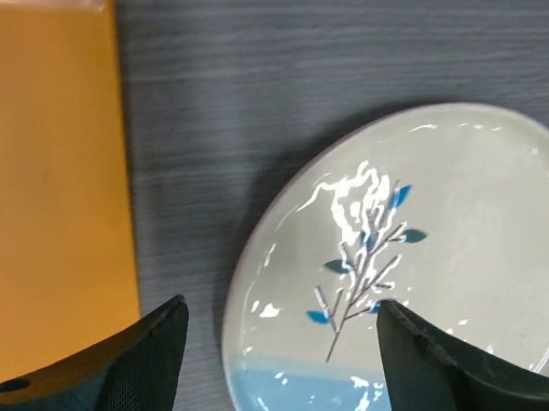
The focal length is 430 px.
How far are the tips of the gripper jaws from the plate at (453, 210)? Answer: 10.0 centimeters from the fingertips.
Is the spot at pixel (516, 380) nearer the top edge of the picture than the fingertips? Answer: No.
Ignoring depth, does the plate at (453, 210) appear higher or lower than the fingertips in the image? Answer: The plate at (453, 210) is higher in the image.
